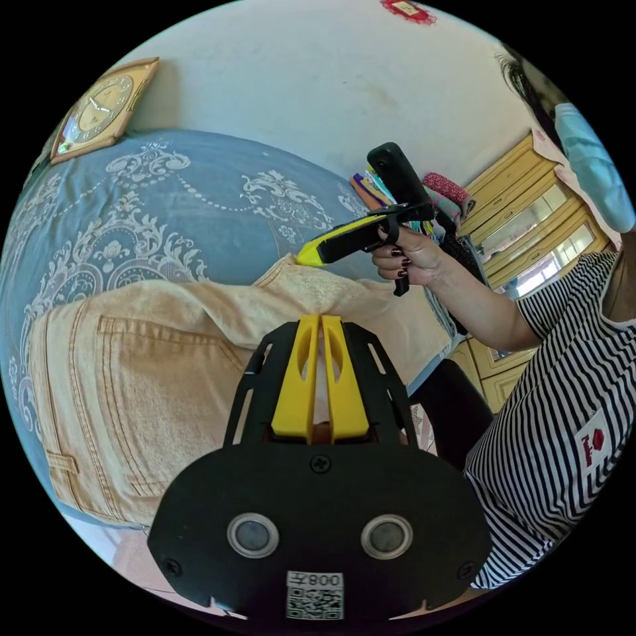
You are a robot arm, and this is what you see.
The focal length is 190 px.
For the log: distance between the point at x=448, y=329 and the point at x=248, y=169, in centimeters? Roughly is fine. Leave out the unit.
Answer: 118
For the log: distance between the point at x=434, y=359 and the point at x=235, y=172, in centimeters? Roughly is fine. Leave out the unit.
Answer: 103
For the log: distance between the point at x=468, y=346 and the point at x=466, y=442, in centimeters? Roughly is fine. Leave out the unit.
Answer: 177
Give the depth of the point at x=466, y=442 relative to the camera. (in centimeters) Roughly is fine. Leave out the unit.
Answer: 44
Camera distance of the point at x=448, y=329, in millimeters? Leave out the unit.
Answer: 856
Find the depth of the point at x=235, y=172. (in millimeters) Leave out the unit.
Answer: 490
